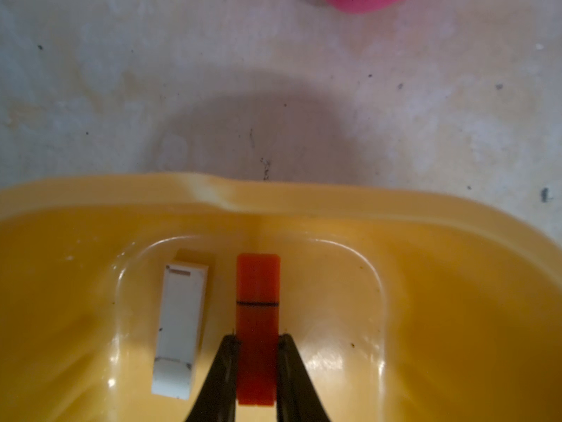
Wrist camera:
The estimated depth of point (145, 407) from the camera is 106 mm.
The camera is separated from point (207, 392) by 64 mm.
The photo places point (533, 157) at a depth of 117 mm.
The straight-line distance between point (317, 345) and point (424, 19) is 145 mm.
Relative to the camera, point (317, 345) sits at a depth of 110 mm.
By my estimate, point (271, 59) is 107 mm from the camera.
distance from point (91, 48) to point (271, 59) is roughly 82 mm
